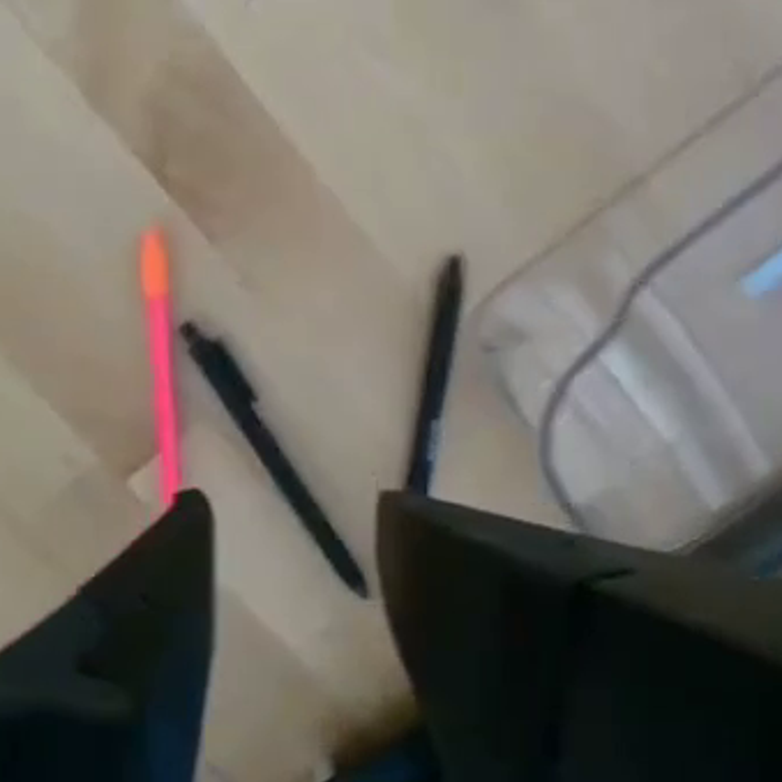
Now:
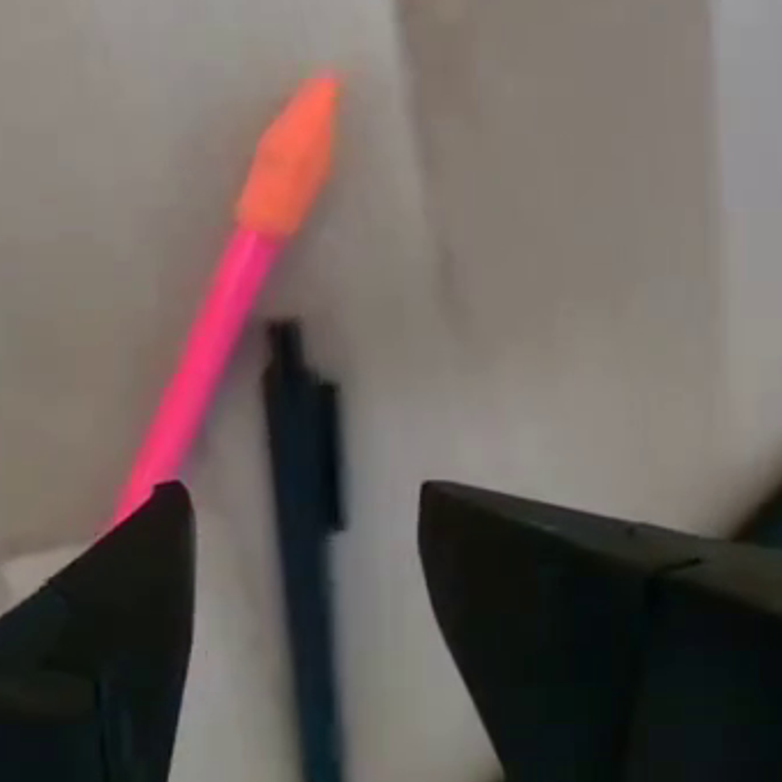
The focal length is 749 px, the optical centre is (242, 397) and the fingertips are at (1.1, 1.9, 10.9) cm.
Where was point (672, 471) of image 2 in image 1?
[377, 308]
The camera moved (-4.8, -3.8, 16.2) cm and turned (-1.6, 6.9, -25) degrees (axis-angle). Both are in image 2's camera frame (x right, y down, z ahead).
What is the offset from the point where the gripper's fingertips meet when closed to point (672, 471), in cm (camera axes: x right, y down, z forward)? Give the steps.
In image 1: (377, 308)
Lens distortion: small
Corrected for the turn = (377, 308) rotated by (1.6, -6.9, 25) degrees = (317, 334)
Shift in x = 317 - 672 = -355 px
Pixels from centre = 317 - 242 = 75 px
Depth = (focal length · move right - pixels from centre · move ahead) / shift = (749 · (-4.8) - 75 · 16.2) / (-355) = (-3595.2 - 1215) / (-355) = -4810.2 / (-355) = 13.5 cm
Right of the camera = (x - centre x) · depth / focal length = (672 - 242) · 13.5 / 749 = 7.8 cm
Down from the camera = (y - centre y) · depth / focal length = (471 - 397) · 13.5 / 749 = 1.3 cm
From the fingertips = (right, down, depth) - fingertips = (7.8, 1.3, 13.5) - (1.1, 1.9, 10.9) = (6.7, -0.6, 2.6) cm
Between the fingers? no
